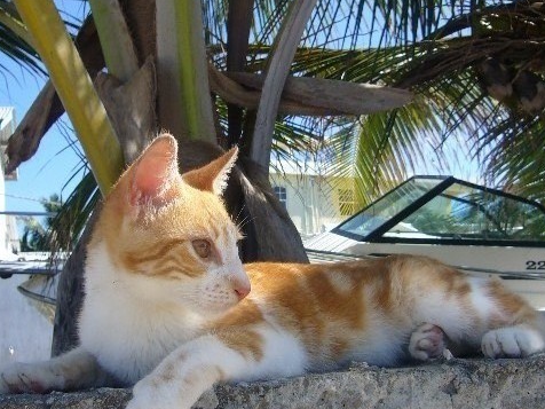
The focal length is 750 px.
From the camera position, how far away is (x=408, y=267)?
8.27 ft

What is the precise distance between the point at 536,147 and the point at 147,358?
5065 millimetres

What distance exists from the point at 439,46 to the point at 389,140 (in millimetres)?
2675

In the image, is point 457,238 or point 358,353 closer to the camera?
point 358,353

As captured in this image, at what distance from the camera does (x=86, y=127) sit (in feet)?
9.65

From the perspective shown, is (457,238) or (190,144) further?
(457,238)

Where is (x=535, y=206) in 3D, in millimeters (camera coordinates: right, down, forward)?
(2785, 26, 8001)

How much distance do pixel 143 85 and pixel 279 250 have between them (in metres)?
0.95

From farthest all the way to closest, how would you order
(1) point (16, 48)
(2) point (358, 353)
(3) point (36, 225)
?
(3) point (36, 225) > (1) point (16, 48) > (2) point (358, 353)

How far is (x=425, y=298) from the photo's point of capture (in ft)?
8.06

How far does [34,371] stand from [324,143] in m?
4.63

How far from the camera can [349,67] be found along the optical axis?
5.49m

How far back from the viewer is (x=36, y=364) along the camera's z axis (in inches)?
71.6

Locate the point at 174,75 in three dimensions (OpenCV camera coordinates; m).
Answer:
(-0.44, -0.58, 3.37)

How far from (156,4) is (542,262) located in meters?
5.52

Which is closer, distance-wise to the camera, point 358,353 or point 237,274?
point 237,274

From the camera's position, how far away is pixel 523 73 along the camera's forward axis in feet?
17.0

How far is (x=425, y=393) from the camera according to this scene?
68.2 inches

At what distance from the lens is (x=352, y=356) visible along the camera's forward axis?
2294 mm

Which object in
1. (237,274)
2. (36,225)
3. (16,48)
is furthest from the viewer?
(36,225)

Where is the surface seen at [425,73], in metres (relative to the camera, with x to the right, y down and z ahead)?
(1.03, -0.88, 5.11)

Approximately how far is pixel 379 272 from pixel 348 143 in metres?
6.54

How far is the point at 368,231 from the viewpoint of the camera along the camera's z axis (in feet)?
24.8
